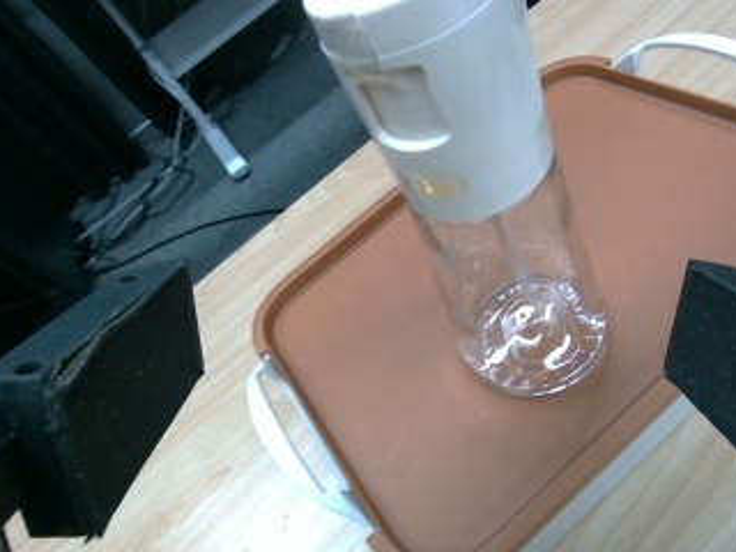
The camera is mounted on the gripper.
Query: How far back from the lens is point (x=672, y=217)?
A) 12 cm
B) 22 cm
C) 6 cm
Result: B
Query: How far is point (x=656, y=346) beyond point (x=396, y=63) as seen from the camera?
A) 6 cm
B) 9 cm
C) 4 cm
D) 2 cm
Result: B
Query: How far away does point (x=573, y=35) sit from the point where this was shot?
A) 22 cm
B) 5 cm
C) 46 cm
D) 11 cm
Result: C
Query: If I'm looking through this camera, how far away is point (x=601, y=35)?
A) 31 cm
B) 21 cm
C) 44 cm
Result: C
Query: i need the depth for point (x=33, y=274)
A) 94 cm
B) 142 cm
Result: B
Query: How much distance separates the camera from point (x=691, y=484)?
A) 42 cm
B) 13 cm
C) 23 cm
Result: C
Query: what is distance between point (x=33, y=274) and point (x=691, y=484)
A) 80 cm
B) 160 cm
C) 40 cm
Result: B
